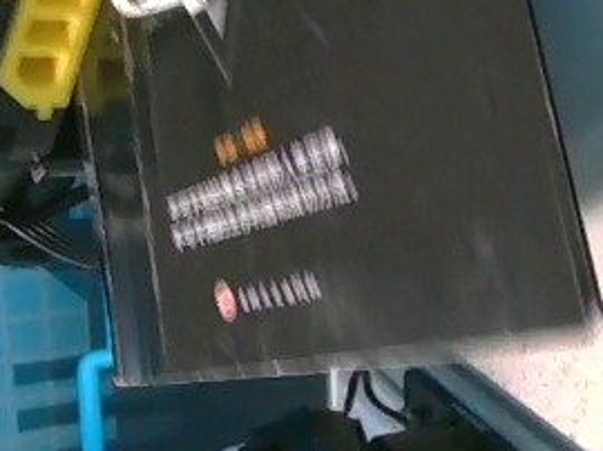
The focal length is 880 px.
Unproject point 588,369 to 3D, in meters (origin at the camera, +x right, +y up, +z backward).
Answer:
(0.153, -0.077, -0.466)

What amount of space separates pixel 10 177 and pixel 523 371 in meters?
0.367

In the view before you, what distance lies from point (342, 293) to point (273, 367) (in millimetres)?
27

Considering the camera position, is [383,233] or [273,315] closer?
[383,233]

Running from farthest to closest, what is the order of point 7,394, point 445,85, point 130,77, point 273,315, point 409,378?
point 7,394, point 409,378, point 130,77, point 273,315, point 445,85

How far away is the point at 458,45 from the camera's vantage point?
0.382 ft

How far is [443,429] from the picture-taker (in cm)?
58.8

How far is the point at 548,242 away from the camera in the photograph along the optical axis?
4.24 inches

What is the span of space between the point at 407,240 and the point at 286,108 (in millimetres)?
37

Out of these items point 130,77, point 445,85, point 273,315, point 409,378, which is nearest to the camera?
point 445,85

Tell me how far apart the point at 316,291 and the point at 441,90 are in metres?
0.045

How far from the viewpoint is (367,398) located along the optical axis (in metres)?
0.763

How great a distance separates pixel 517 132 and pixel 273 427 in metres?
0.480

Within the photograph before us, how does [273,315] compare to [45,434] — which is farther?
[45,434]

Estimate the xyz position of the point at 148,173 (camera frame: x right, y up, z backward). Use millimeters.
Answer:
(-33, 12, -198)

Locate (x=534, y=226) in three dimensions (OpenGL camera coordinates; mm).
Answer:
(30, 0, -109)

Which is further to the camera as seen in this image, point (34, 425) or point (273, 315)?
point (34, 425)

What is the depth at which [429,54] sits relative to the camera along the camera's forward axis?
12.2cm

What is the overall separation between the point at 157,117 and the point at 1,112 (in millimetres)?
50

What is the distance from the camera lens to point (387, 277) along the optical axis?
0.134 m

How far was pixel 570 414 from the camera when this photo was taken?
1.597 feet

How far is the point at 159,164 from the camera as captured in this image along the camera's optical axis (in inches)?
7.61

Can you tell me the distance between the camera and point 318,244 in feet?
0.487
